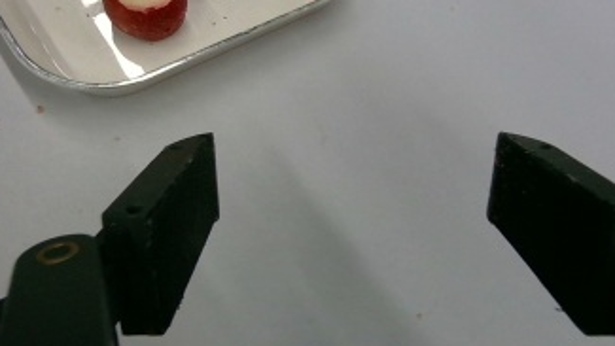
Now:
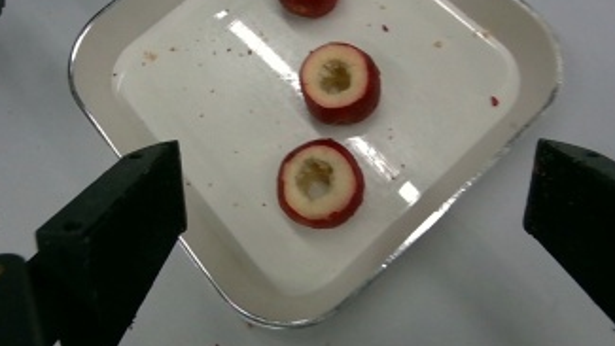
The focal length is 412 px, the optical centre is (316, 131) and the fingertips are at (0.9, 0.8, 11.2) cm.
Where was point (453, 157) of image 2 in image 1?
[265, 19]
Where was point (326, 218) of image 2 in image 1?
[143, 11]
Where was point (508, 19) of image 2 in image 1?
out of view
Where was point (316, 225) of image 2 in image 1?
[135, 28]
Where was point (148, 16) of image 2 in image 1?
out of view
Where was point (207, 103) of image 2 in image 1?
out of view
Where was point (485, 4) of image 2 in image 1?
out of view
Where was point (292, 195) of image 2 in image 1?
out of view
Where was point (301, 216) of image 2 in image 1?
[121, 4]
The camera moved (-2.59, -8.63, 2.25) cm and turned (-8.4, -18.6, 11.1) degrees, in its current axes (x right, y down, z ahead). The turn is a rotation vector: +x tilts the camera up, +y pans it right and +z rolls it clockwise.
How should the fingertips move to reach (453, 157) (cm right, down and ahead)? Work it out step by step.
In image 1: (265, 19)
Lens distortion: small
Without the rotation = (265, 19) rotated by (8.4, 18.6, -11.1) degrees = (372, -50)
Shift in y = -50 - 157 = -207 px
Pixels from centre = -50 - 131 = -181 px
Depth = (focal length × move down - pixels from centre × move ahead) / shift = (412 × (-8.63) - (-181) × 2.25) / (-207) = (-3555.56 - (-407.25)) / (-207) = -3148.31 / (-207) = 15.2 cm
Right of the camera = (x - centre x) × depth / focal length = (453 - 316) × 15.2 / 412 = 5.1 cm
Down from the camera = (y - centre y) × depth / focal length = (157 - 131) × 15.2 / 412 = 1.0 cm
Offset = (right, down, depth) - fingertips = (5.1, 1.0, 15.2) - (0.9, 0.8, 11.2) = (4.2, 0.2, 4.0) cm
Between the fingers? no
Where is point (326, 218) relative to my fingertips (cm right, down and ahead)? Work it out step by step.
In image 1: (143, 11)
Lens distortion: small
Without the rotation = (143, 11) rotated by (8.4, 18.6, -11.1) degrees = (257, -22)
Shift in y = -22 - 218 = -240 px
Pixels from centre = -22 - 131 = -153 px
Depth = (focal length × move down - pixels from centre × move ahead) / shift = (412 × (-8.63) - (-153) × 2.25) / (-240) = (-3555.56 - (-344.25)) / (-240) = -3211.31 / (-240) = 13.4 cm
Right of the camera = (x - centre x) × depth / focal length = (326 - 316) × 13.4 / 412 = 0.3 cm
Down from the camera = (y - centre y) × depth / focal length = (218 - 131) × 13.4 / 412 = 2.8 cm
Offset = (right, down, depth) - fingertips = (0.3, 2.8, 13.4) - (0.9, 0.8, 11.2) = (-0.6, 2.0, 2.2) cm
Between the fingers? no
